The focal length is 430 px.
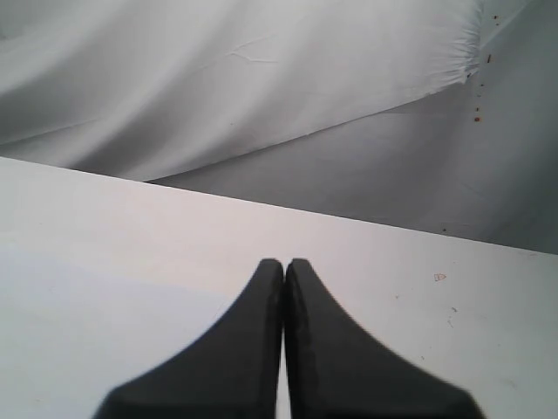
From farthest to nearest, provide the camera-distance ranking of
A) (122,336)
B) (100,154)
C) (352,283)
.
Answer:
(100,154) → (352,283) → (122,336)

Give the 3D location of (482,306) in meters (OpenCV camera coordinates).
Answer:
(0.236, 0.131, 0.502)

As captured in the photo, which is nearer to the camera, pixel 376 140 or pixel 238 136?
pixel 376 140

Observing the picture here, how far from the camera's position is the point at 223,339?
75mm

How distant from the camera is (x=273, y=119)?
3.160 feet

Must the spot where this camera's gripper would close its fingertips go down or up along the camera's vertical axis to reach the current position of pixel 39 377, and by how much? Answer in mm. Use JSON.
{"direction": "down", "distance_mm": 124}

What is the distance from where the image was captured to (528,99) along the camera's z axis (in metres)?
0.801

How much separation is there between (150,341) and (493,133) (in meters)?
0.733

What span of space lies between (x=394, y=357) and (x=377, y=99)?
2.815 feet

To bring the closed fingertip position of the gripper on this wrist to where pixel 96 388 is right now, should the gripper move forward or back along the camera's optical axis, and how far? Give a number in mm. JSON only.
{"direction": "forward", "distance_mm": 245}

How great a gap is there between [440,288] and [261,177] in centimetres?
58.1

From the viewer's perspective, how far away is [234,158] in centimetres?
103.5

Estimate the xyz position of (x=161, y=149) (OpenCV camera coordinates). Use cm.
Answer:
(-29.6, -11.0, 109.3)

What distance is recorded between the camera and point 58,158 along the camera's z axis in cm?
116.2

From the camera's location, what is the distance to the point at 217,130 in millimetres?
1002

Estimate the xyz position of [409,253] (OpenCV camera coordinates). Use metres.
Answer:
(0.185, 0.085, 0.608)

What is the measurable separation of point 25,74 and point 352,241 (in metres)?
0.952

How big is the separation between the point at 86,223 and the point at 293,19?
55.2 centimetres

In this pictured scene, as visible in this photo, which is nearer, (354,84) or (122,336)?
(122,336)

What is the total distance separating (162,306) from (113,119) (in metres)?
0.731

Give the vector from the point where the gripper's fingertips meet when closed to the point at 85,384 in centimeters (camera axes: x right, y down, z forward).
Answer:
(-16.4, 12.8, 24.7)

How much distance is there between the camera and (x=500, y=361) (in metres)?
0.421

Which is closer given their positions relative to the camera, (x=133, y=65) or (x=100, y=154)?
(x=133, y=65)

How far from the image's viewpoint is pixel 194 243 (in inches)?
23.93

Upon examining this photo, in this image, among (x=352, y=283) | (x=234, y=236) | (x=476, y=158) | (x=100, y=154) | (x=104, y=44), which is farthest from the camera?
(x=100, y=154)

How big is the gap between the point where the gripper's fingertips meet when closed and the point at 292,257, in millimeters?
466

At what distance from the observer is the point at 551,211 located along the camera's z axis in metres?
0.861
